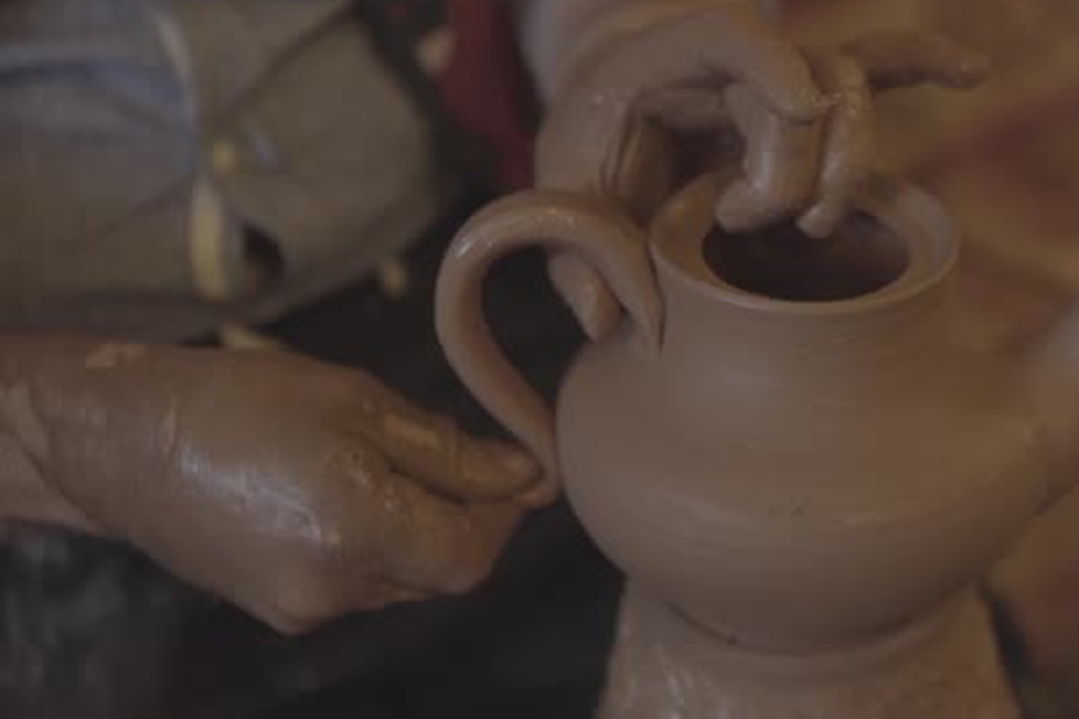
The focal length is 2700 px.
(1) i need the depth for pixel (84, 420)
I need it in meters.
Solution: Approximately 0.735 meters.
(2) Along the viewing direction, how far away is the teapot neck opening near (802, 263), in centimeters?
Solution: I'd estimate 77.4 centimeters.
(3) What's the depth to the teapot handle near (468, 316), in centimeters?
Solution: The camera is 73.9 centimeters from the teapot handle near (468, 316).
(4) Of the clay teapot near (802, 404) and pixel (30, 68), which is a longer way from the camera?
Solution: That would be pixel (30, 68).
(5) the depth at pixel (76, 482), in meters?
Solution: Close to 0.742 meters.
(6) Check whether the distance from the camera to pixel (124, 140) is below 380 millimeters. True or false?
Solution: False.
